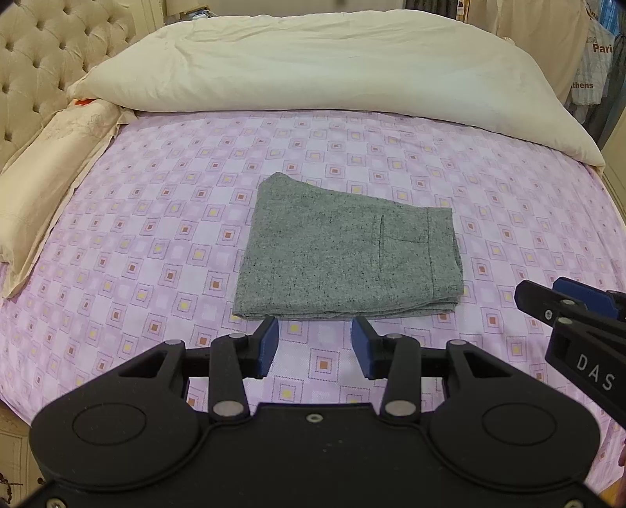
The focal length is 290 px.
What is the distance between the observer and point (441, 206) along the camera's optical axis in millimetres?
400

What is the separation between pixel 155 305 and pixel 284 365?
0.575 feet

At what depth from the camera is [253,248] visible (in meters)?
0.350

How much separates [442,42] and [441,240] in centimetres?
74.8

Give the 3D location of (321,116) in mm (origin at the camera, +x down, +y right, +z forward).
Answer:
(-288, 13, 548)

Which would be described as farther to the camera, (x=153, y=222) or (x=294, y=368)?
(x=153, y=222)

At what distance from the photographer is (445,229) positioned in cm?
35.4

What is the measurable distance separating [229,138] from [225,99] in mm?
129

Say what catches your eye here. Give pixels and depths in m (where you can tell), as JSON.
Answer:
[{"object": "grey speckled pants", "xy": [344, 254], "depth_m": 0.344}, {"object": "cream bolster pillow", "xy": [42, 187]}, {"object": "pink patterned bedsheet", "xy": [156, 234], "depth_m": 0.377}, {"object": "large cream duvet", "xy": [333, 66], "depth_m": 0.560}]

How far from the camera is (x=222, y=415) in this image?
0.058 meters

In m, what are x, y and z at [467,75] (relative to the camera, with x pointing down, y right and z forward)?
(-0.475, 0.398, 0.576)

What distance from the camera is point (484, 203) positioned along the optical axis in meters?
0.409

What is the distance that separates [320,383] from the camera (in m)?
0.271

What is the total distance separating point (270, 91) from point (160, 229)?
370 mm

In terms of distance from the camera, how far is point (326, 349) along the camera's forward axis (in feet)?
0.961

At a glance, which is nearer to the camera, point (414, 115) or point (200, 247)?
point (200, 247)

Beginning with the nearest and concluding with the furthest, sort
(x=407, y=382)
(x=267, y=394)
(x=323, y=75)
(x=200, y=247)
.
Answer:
(x=407, y=382)
(x=267, y=394)
(x=200, y=247)
(x=323, y=75)

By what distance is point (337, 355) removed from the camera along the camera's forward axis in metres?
0.289
